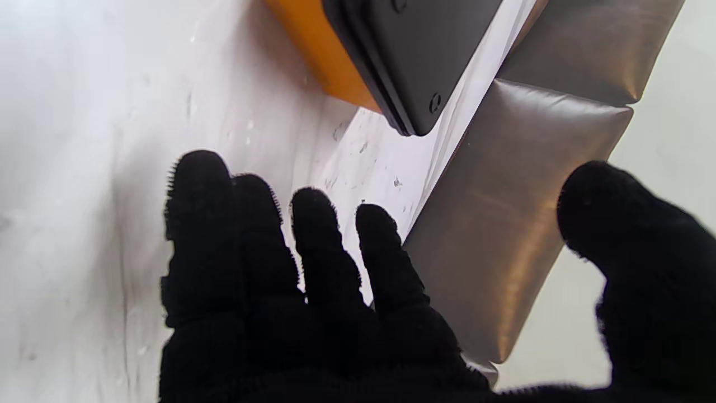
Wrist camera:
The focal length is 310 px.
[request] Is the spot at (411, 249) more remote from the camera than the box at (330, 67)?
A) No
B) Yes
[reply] B
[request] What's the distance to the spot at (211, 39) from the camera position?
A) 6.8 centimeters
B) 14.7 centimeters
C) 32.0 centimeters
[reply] B
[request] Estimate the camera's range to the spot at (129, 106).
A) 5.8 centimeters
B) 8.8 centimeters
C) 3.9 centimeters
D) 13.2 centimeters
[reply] D
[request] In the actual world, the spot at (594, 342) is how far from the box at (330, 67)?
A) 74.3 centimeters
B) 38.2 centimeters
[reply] B
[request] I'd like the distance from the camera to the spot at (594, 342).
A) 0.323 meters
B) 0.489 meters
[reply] A
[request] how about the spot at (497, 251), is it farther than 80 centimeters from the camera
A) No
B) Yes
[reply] A
